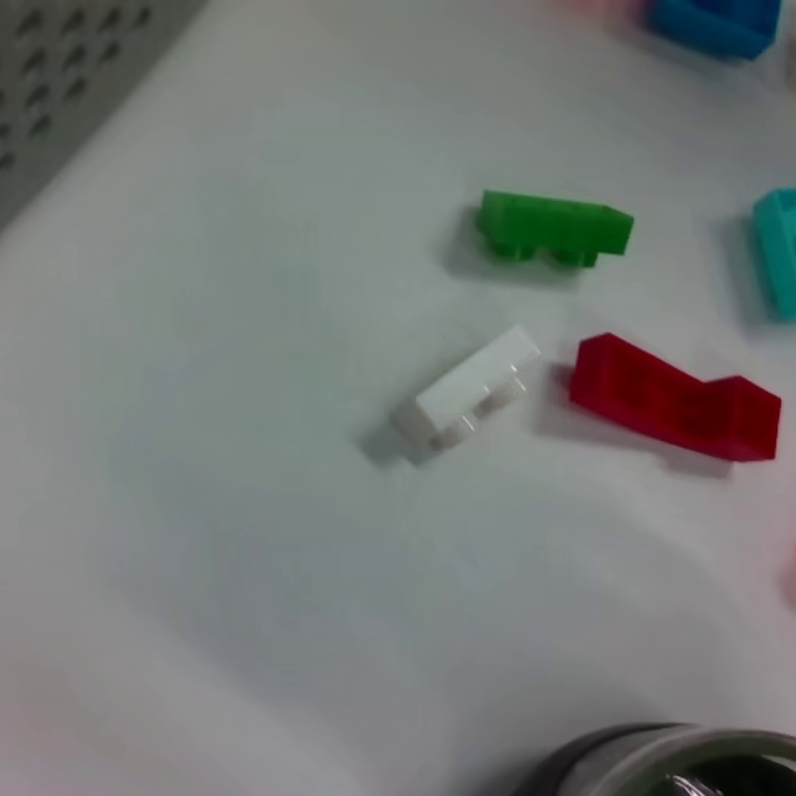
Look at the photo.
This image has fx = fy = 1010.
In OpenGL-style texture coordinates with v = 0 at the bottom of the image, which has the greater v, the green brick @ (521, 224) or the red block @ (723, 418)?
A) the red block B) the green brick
B
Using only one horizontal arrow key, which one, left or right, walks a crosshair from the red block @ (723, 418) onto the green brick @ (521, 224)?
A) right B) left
B
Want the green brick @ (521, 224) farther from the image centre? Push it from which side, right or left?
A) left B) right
A
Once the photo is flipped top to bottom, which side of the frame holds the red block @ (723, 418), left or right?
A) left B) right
B
